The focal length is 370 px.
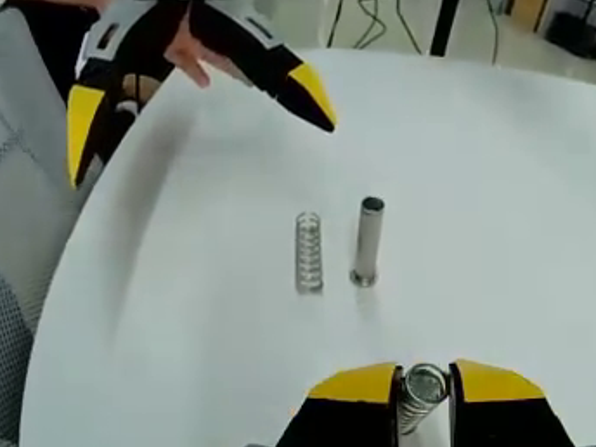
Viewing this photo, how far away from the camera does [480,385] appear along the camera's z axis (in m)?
0.081

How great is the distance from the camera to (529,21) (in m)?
3.569

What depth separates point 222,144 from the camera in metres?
0.318

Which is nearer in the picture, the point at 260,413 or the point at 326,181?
the point at 260,413

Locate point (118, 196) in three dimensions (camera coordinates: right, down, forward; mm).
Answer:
(-148, -19, 273)

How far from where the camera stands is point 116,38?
180mm

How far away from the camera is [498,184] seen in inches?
10.72

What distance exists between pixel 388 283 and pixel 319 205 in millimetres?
79

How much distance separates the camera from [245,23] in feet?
0.730

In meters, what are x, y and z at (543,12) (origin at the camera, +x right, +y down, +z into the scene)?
(2.948, -2.780, 3.364)

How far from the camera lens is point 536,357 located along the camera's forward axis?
0.162m

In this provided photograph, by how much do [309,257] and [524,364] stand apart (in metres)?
0.139

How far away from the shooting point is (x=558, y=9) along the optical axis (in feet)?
10.616

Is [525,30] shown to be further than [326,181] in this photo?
Yes

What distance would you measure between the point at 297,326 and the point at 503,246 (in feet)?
0.490

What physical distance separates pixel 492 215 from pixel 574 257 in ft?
0.234

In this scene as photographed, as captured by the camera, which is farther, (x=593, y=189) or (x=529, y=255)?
(x=593, y=189)
